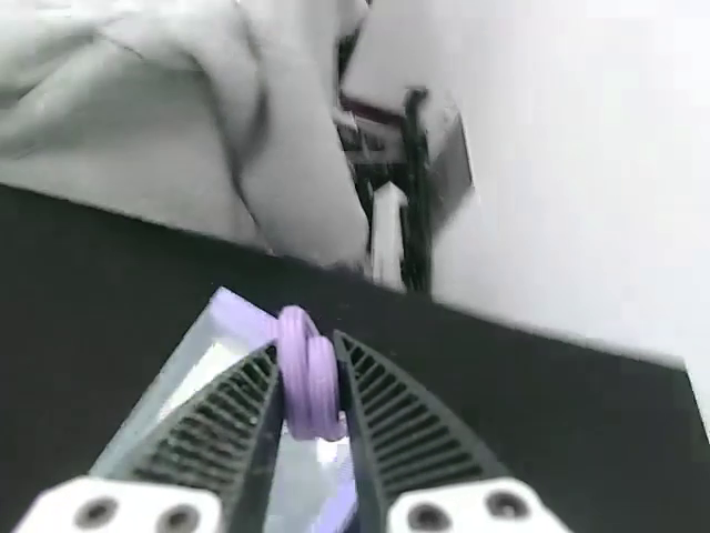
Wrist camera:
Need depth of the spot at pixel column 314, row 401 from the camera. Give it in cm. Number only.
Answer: 11.8
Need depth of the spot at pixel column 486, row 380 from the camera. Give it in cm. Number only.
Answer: 42.6
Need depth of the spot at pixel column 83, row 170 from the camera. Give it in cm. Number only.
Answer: 42.6
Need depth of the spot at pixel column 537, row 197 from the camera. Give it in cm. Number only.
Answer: 78.0
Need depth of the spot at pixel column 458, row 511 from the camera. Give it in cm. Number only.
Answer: 7.5
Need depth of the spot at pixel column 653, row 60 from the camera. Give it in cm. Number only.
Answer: 57.6
